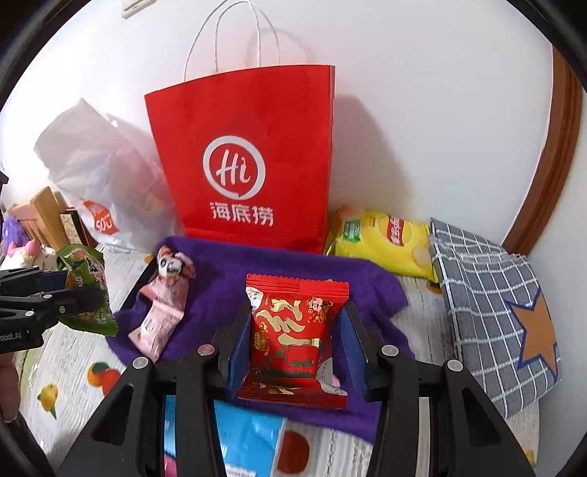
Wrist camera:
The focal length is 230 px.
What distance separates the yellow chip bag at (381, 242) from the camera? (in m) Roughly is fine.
0.32 m.

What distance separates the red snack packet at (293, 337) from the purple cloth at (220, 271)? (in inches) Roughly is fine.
10 in.

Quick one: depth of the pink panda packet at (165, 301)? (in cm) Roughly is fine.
26 cm.

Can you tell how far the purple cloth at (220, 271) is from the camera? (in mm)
327 mm.

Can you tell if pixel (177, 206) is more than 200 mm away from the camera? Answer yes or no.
Yes.

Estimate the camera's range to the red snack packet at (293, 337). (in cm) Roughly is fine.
10 cm.

